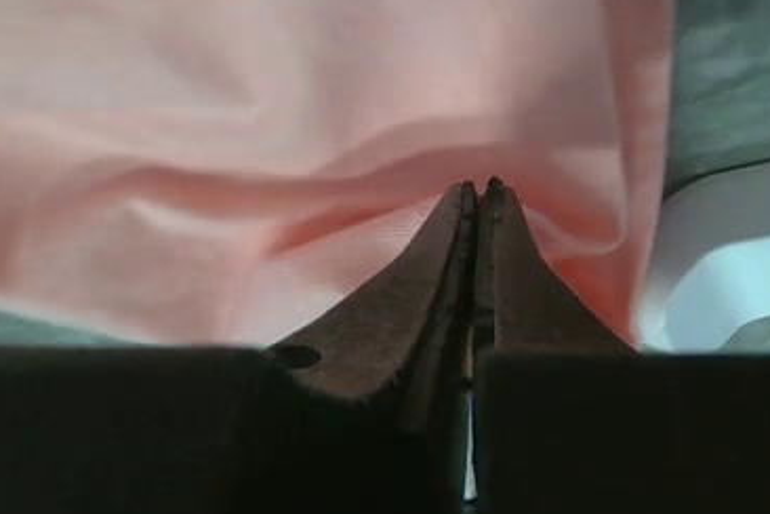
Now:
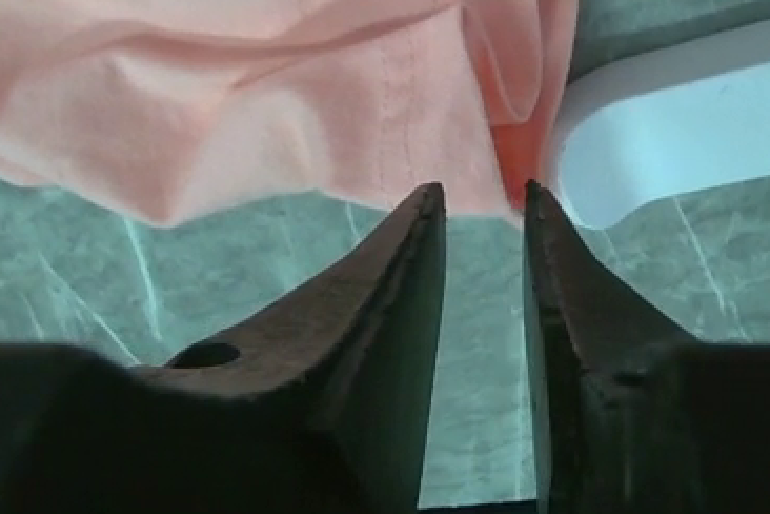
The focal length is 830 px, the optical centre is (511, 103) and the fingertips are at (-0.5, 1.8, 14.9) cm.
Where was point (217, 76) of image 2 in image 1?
[251, 221]
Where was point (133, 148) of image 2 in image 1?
[164, 288]
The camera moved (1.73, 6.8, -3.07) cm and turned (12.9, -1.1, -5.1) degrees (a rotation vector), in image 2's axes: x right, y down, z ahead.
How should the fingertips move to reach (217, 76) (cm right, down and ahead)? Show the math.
In image 1: (251, 221)
Lens distortion: small
Without the rotation = (251, 221) rotated by (-12.9, 1.1, 5.1) degrees = (236, 395)
Disparity in y = 395 − 76 = 319 px
Pixels from centre = 395 − 103 = 292 px
Depth = (focal length × move down − pixels from centre × move ahead) ÷ disparity = (830 × 6.8 − 292 × (-3.07)) ÷ 319 = (5644 − (-896.44)) ÷ 319 = 6540.44 ÷ 319 = 20.5 cm
Right of the camera = (x − centre x) × depth ÷ focal length = (217 − 511) × 20.5 ÷ 830 = -7.3 cm
Down from the camera = (y − centre y) × depth ÷ focal length = (76 − 103) × 20.5 ÷ 830 = -0.7 cm
Offset = (right, down, depth) − fingertips = (-7.3, -0.7, 20.5) − (-0.5, 1.8, 14.9) = (-6.8, -2.5, 5.6) cm
Would the fingertips close on that exact spot? no
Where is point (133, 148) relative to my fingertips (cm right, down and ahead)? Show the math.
In image 1: (164, 288)
Lens distortion: small
Without the rotation = (164, 288) rotated by (-12.9, 1.1, 5.1) degrees = (132, 461)
Disparity in y = 461 − 148 = 313 px
Pixels from centre = 461 − 103 = 358 px
Depth = (focal length × move down − pixels from centre × move ahead) ÷ disparity = (830 × 6.8 − 358 × (-3.07)) ÷ 313 = (5644 − (-1099.06)) ÷ 313 = 6743.06 ÷ 313 = 21.5 cm
Right of the camera = (x − centre x) × depth ÷ focal length = (133 − 511) × 21.5 ÷ 830 = -9.8 cm
Down from the camera = (y − centre y) × depth ÷ focal length = (148 − 103) × 21.5 ÷ 830 = 1.2 cm
Offset = (right, down, depth) − fingertips = (-9.8, 1.2, 21.5) − (-0.5, 1.8, 14.9) = (-9.3, -0.6, 6.6) cm
Would the fingertips close on that exact spot? no
